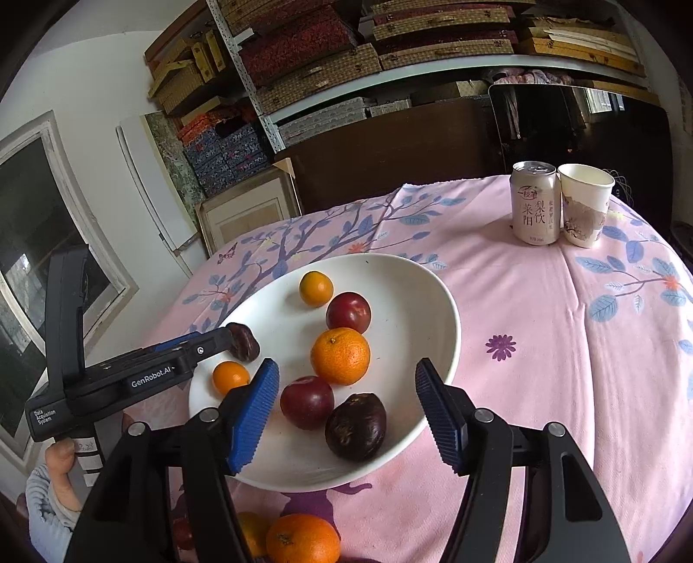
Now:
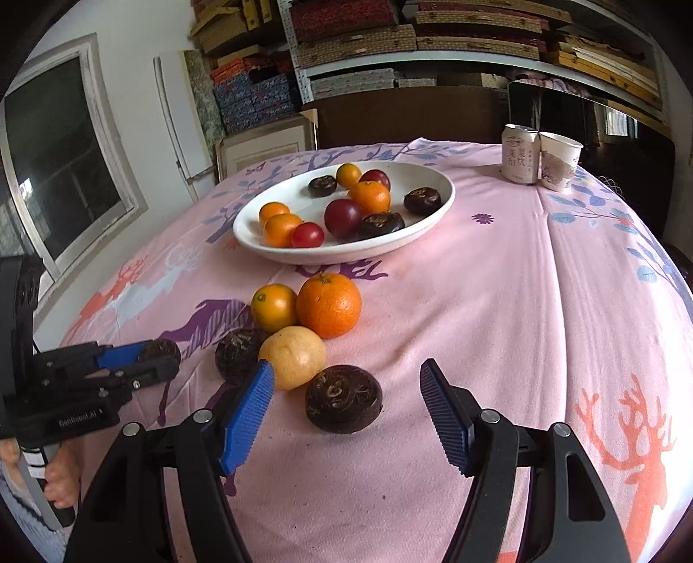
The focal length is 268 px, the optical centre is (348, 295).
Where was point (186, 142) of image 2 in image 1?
[165, 212]
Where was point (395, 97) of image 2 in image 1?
[369, 129]
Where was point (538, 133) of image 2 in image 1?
[556, 174]
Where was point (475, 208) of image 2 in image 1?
[490, 322]
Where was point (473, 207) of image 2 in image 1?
[488, 321]
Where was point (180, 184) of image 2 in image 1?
[167, 257]
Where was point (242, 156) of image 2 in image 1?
[224, 219]
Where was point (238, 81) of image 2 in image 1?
[206, 138]
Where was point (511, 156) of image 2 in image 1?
[526, 213]
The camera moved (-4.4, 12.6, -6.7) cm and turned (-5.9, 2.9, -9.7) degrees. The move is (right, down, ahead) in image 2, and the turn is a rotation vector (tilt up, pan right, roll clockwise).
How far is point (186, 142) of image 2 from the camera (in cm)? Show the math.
Match in image 1: (165, 212)
Lens distortion: too large to triangulate
Depth ≈ 110.2 cm
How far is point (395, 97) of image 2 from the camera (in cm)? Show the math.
Match in image 1: (369, 129)
Lens distortion: too large to triangulate
Depth ≈ 89.8 cm
